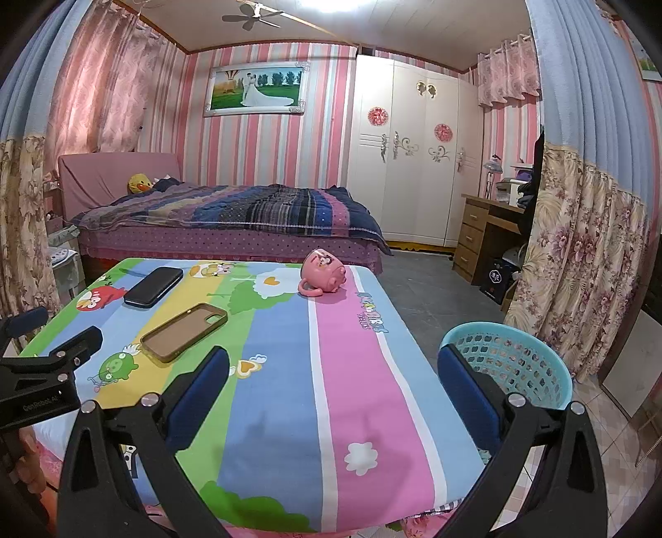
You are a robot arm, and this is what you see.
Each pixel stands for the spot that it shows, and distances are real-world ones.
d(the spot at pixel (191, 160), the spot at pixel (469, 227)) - 3.37 meters
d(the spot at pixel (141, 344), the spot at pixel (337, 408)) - 0.30 meters
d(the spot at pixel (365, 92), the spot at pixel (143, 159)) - 2.48 meters
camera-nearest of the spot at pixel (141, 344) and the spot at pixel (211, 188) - the spot at pixel (141, 344)
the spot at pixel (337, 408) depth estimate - 0.26 meters
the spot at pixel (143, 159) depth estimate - 2.02 meters
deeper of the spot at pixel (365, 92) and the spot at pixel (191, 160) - the spot at pixel (191, 160)
